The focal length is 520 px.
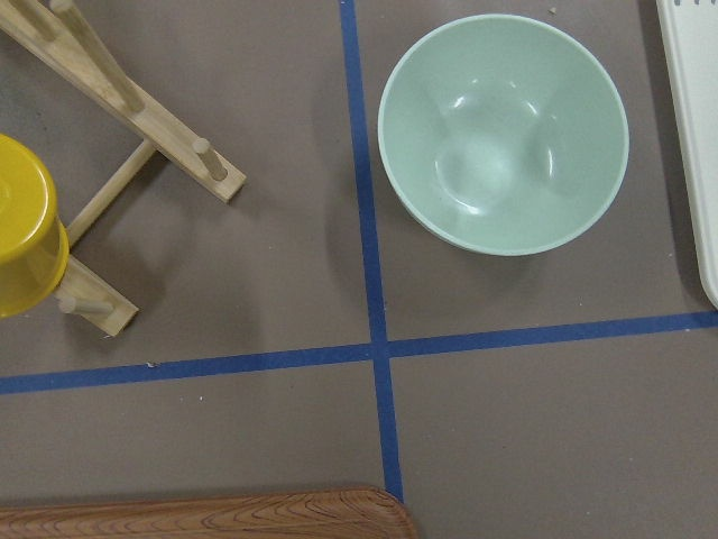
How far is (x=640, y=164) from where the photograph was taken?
0.332 m

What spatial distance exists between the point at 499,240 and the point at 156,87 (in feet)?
0.777

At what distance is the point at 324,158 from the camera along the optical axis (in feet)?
1.085

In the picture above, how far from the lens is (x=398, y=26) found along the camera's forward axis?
1.129 feet

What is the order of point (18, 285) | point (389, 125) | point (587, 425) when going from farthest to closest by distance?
point (587, 425), point (389, 125), point (18, 285)

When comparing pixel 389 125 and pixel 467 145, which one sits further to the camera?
pixel 467 145

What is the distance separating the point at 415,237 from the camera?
12.78 inches

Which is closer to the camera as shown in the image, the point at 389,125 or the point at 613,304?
the point at 389,125

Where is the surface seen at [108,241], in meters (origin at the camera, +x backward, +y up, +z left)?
(-0.320, 0.018, 0.154)

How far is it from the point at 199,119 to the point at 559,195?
0.227m

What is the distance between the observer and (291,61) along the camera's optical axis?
0.340 metres

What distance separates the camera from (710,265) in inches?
12.36

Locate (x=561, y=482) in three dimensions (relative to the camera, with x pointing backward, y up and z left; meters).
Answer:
(-0.308, -0.125, -0.120)

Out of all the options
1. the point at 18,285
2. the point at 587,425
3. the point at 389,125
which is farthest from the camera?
the point at 587,425

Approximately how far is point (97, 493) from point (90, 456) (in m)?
0.021

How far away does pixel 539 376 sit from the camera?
1.037 feet

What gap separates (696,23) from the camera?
0.345 meters

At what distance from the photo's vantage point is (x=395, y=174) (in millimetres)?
281

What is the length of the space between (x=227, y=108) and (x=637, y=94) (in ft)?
0.874

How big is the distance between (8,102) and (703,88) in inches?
17.64

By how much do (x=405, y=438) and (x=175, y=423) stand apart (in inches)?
5.37

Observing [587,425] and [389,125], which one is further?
[587,425]

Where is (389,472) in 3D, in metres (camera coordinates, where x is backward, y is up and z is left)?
(-0.307, -0.118, -0.018)
